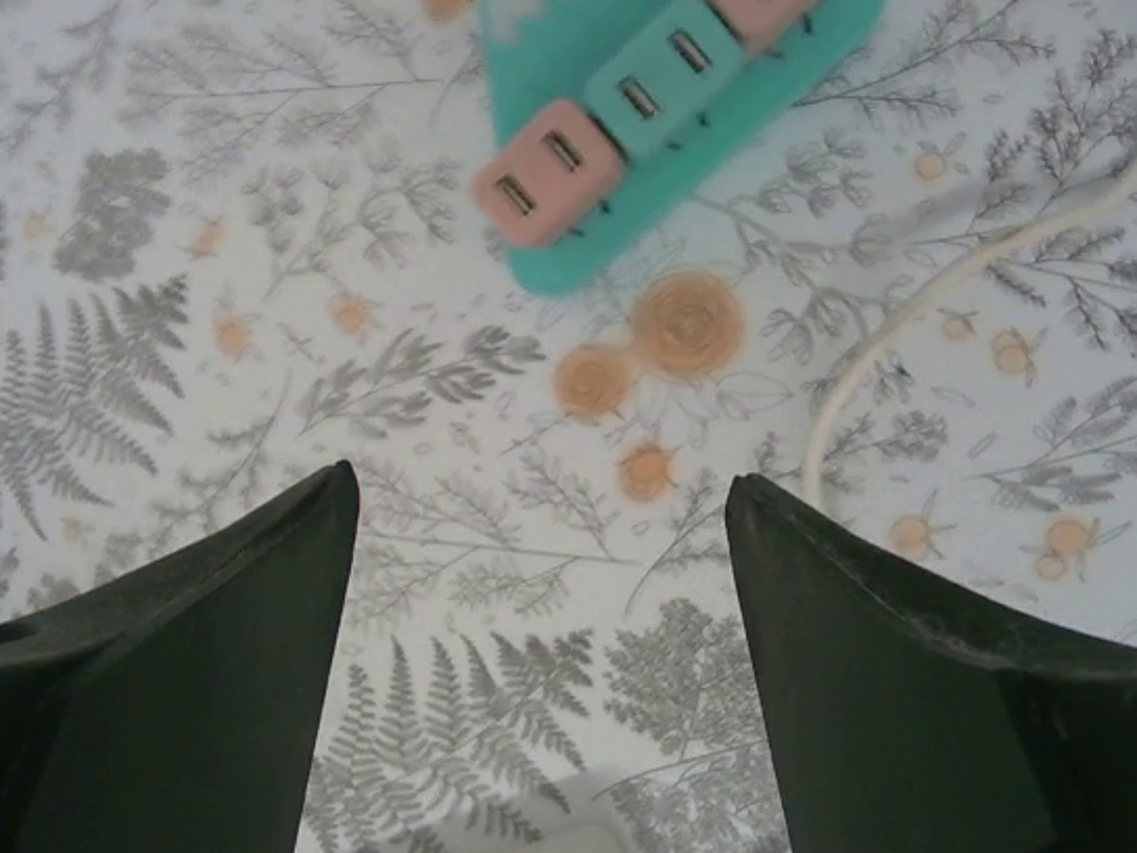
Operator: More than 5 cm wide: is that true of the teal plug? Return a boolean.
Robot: false
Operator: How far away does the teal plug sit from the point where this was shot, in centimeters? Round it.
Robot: 22 cm
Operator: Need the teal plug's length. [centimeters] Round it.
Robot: 4 cm
